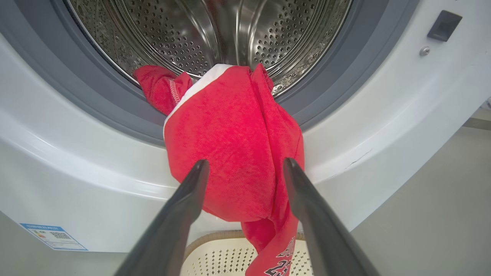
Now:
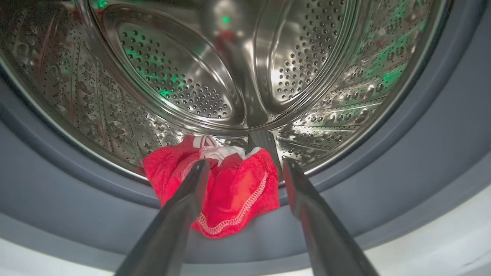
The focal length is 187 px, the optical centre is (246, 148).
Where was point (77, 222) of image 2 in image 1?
[115, 94]
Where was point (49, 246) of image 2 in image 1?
[97, 102]
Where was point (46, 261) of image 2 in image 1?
[89, 117]
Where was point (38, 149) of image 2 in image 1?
[90, 44]
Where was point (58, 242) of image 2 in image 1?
[104, 100]
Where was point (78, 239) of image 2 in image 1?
[117, 102]
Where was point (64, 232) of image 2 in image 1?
[108, 95]
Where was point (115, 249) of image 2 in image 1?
[141, 115]
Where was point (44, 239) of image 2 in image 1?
[95, 95]
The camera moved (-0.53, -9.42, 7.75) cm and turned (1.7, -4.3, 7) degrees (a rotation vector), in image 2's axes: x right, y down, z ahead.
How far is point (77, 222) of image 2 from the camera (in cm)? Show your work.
Match in image 1: (115, 94)
Lens distortion: too large to triangulate
Depth ≈ 13.9 cm
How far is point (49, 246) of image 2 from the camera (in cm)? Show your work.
Match in image 1: (97, 102)
Lens distortion: too large to triangulate
Depth ≈ 12.4 cm
